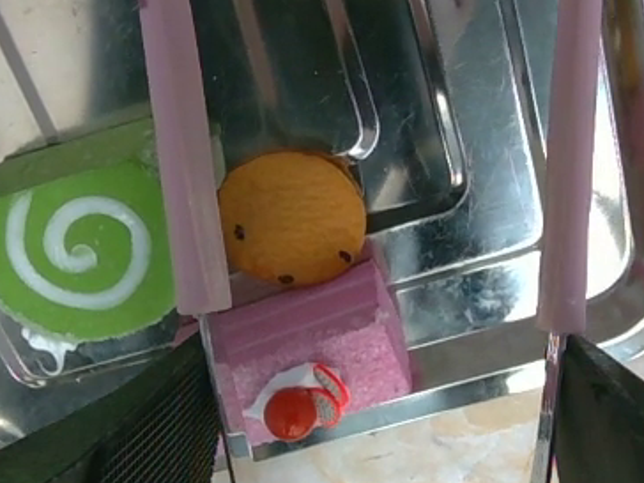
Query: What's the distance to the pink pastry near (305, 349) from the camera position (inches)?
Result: Estimated at 8.1 in.
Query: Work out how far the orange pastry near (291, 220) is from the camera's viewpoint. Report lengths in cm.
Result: It's 21.7 cm away.
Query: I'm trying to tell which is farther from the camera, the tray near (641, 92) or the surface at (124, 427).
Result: The tray near (641, 92), I'd say.
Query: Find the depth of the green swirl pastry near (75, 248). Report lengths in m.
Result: Maybe 0.193 m.
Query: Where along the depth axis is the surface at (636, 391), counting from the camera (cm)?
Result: Roughly 10.7 cm from the viewpoint.
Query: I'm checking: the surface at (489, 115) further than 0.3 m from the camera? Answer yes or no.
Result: No.
